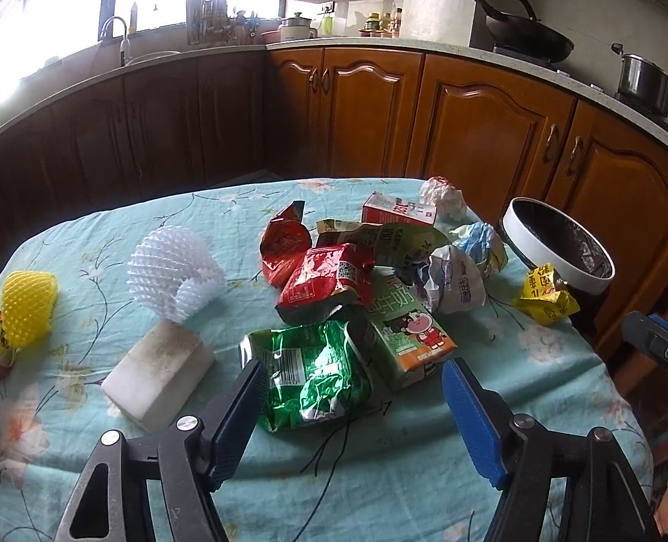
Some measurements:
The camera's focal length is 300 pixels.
Find the real distance, not the image one, between point (162,109) and point (561,80). 1443 mm
Is point (220,390) less than 500 mm out from the lens? yes
Now find how far point (223,139) is from point (458,515). 1578 mm
Give the depth of point (264,265) relative to the camera. 330 mm
Which of the two, point (458,515) or point (427,330), is further from the camera? point (427,330)
